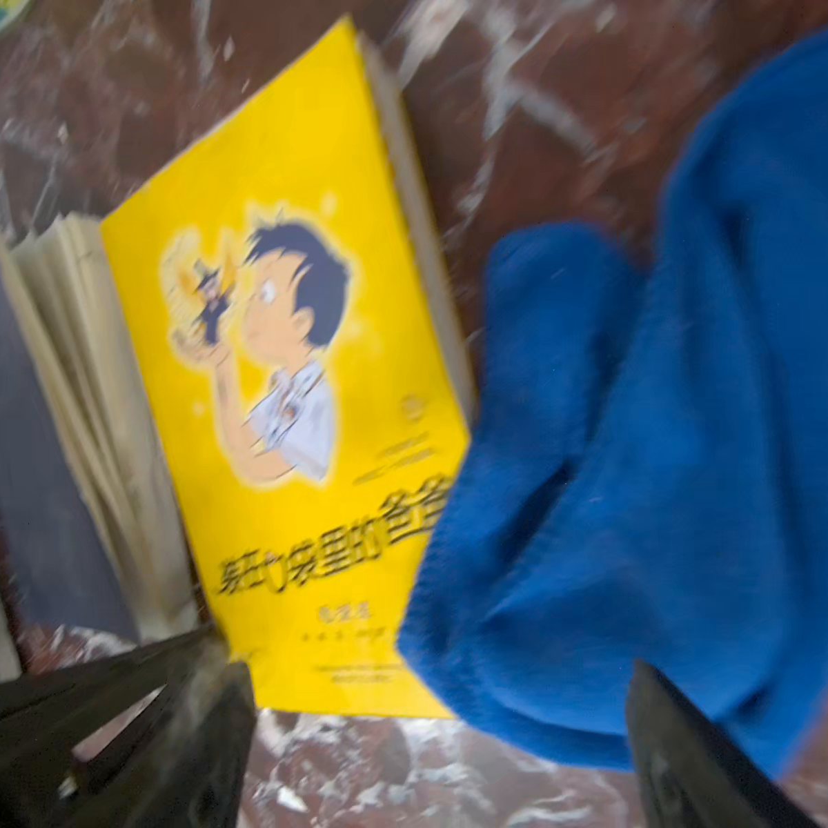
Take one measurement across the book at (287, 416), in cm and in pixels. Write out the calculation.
True size ~ 21.9 cm
Edges: (184, 150), (403, 715)
Size in the image = sqrt((403 - 184)**2 + (715 - 150)**2) = 606 px
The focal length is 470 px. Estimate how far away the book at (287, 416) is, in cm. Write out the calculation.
Depth = focal length * true size / size in the image = 470 * 21.9 / 606 = 17.0 cm
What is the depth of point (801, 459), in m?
0.13
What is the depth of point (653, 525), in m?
0.14
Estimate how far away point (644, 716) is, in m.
0.09
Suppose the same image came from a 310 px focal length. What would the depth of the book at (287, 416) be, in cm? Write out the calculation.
Depth = focal length * true size / size in the image = 310 * 21.9 / 606 = 11.2 cm
